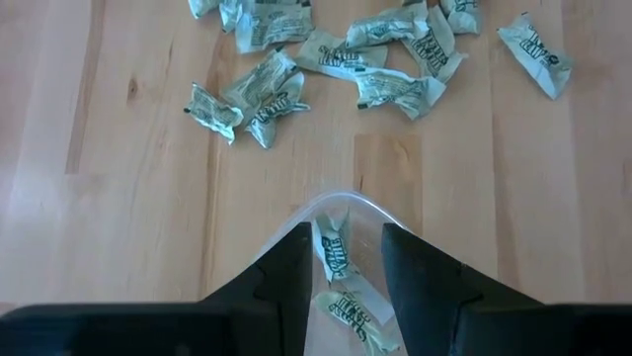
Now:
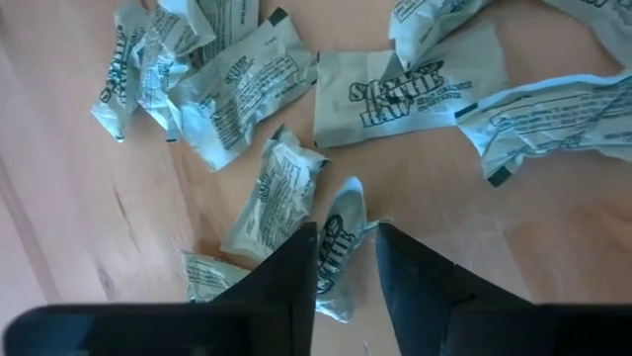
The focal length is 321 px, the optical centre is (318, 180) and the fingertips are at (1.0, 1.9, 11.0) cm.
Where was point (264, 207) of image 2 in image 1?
[254, 79]
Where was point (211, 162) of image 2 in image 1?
[240, 48]
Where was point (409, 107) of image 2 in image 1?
[340, 63]
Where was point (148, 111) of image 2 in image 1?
[221, 11]
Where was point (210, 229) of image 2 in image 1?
[216, 82]
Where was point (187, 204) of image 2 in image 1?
[211, 66]
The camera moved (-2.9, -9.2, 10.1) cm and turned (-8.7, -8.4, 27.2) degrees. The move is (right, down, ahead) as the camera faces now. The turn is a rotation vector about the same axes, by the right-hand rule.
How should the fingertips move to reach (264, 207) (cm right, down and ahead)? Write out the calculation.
Same point in image 1: (254, 79)
Lens distortion: small
Corrected for the turn = (254, 79) rotated by (8.7, 8.4, -27.2) degrees = (247, 59)
Shift in y = 59 - 207 = -148 px
Pixels from centre = 59 - 180 = -121 px
Depth = (focal length * move down - pixels from centre * move ahead) / shift = (321 * (-9.2) - (-121) * 10.1) / (-148) = (-2953.2 - (-1222.1)) / (-148) = -1731.1 / (-148) = 11.7 cm
Right of the camera = (x - centre x) * depth / focal length = (264 - 318) * 11.7 / 321 = -2.0 cm
Down from the camera = (y - centre y) * depth / focal length = (207 - 180) * 11.7 / 321 = 1.0 cm
From the fingertips = (right, down, depth) - fingertips = (-2.0, 1.0, 11.7) - (1.0, 1.9, 11.0) = (-3.0, -0.9, 0.7) cm
Between the fingers? maybe
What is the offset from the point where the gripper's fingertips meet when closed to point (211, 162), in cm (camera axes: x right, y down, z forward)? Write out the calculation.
Same point in image 1: (240, 48)
Lens distortion: small
Corrected for the turn = (240, 48) rotated by (8.7, 8.4, -27.2) degrees = (219, 38)
Shift in y = 38 - 162 = -124 px
Pixels from centre = 38 - 180 = -142 px
Depth = (focal length * move down - pixels from centre * move ahead) / shift = (321 * (-9.2) - (-142) * 10.1) / (-124) = (-2953.2 - (-1434.2)) / (-124) = -1519 / (-124) = 12.2 cm
Right of the camera = (x - centre x) * depth / focal length = (211 - 318) * 12.2 / 321 = -4.1 cm
Down from the camera = (y - centre y) * depth / focal length = (162 - 180) * 12.2 / 321 = -0.7 cm
From the fingertips = (right, down, depth) - fingertips = (-4.1, -0.7, 12.2) - (1.0, 1.9, 11.0) = (-5.1, -2.6, 1.2) cm
Between the fingers? no
